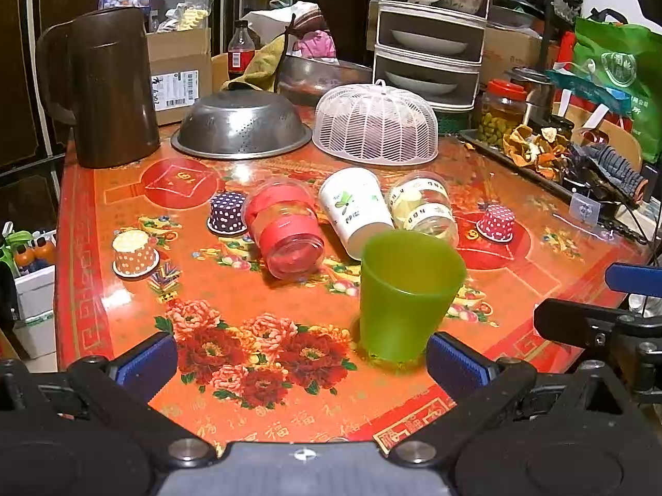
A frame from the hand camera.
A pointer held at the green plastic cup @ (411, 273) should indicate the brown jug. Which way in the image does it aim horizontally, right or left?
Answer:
left
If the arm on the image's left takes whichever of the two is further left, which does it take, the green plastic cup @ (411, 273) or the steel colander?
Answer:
the steel colander
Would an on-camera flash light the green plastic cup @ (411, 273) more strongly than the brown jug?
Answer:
yes
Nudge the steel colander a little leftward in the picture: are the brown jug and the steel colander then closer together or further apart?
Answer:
closer together
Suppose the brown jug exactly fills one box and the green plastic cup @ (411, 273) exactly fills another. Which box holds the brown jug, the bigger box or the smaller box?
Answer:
the bigger box
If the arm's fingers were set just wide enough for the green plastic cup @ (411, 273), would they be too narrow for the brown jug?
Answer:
yes
